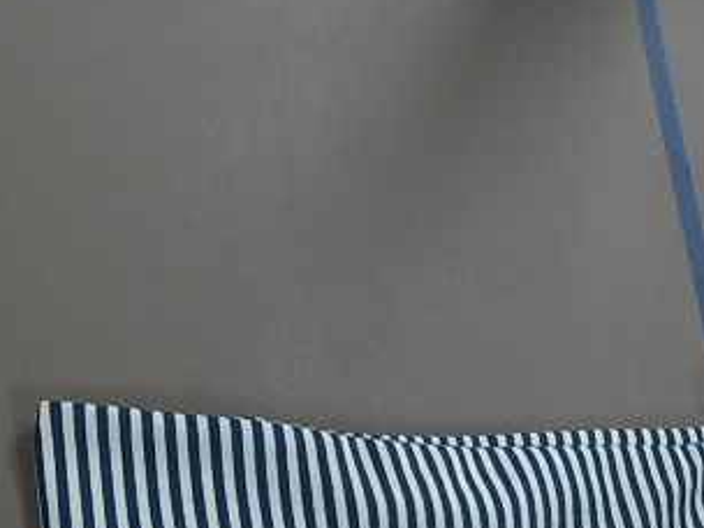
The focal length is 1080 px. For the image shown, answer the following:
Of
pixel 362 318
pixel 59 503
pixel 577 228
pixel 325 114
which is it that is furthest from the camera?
pixel 577 228

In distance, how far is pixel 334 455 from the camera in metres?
0.33

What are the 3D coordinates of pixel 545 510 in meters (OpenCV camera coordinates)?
(0.063, 0.081, 0.357)

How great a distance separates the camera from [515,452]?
36.2 centimetres

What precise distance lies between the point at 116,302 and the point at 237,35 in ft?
0.39

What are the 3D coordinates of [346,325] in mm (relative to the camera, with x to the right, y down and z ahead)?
(-2, 20, 359)

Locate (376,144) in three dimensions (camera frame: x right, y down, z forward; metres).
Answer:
(0.008, -0.043, 0.395)

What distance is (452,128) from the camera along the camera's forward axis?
413 mm

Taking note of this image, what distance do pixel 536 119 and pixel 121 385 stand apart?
0.20 m

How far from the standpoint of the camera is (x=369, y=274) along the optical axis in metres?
0.37

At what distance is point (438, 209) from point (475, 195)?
1.8cm

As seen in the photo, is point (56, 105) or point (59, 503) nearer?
point (59, 503)

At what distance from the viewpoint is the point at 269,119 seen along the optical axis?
380mm

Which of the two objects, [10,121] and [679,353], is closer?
[10,121]

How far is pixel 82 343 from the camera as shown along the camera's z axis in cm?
31.7

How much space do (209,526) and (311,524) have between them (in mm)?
32

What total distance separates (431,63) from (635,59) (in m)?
0.10

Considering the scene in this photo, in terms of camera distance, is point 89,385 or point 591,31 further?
point 591,31

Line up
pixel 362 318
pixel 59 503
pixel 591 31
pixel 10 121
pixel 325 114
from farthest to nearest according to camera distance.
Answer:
1. pixel 591 31
2. pixel 325 114
3. pixel 362 318
4. pixel 10 121
5. pixel 59 503

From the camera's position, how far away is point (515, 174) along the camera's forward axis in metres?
0.41

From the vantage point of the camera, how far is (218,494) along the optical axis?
0.31 meters

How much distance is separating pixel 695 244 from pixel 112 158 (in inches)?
9.12

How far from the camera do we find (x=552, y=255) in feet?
1.33
